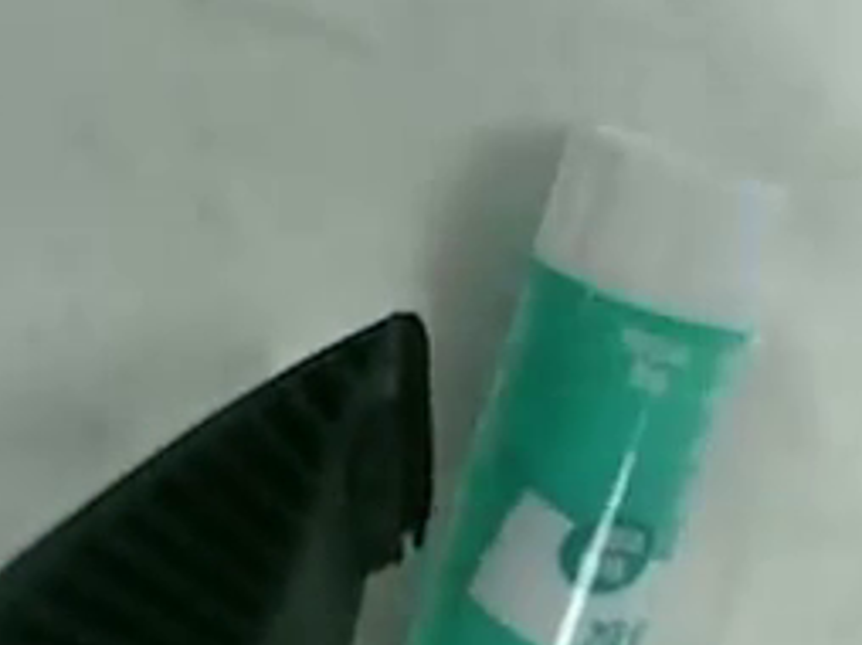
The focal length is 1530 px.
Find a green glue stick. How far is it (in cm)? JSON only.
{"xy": [643, 276], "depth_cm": 13.8}
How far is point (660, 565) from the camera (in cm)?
14.4
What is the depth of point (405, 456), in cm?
13.6
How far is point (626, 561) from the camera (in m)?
0.141
